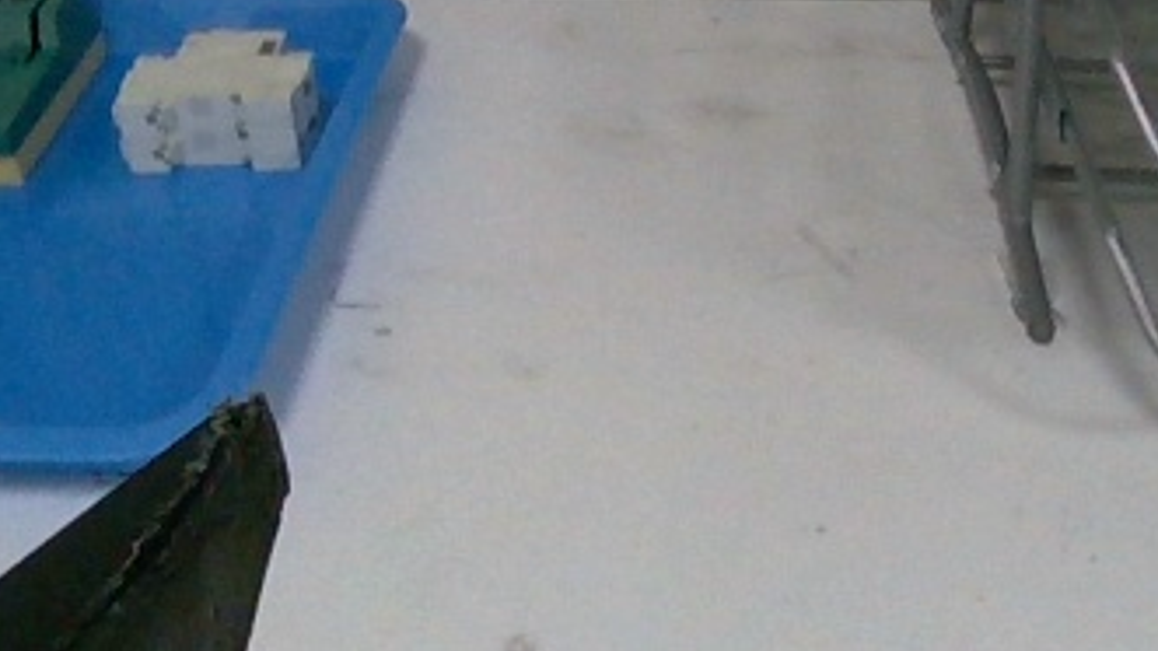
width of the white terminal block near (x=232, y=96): 3.3 inches.
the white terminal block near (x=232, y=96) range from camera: 23.7 inches.
